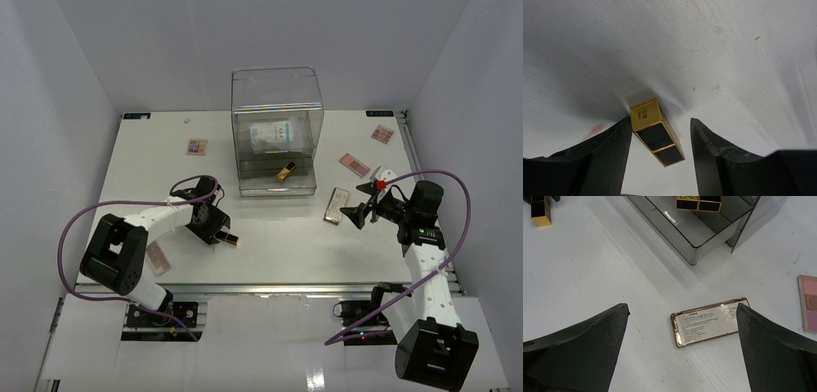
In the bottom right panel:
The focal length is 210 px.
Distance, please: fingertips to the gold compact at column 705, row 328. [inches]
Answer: 6.6
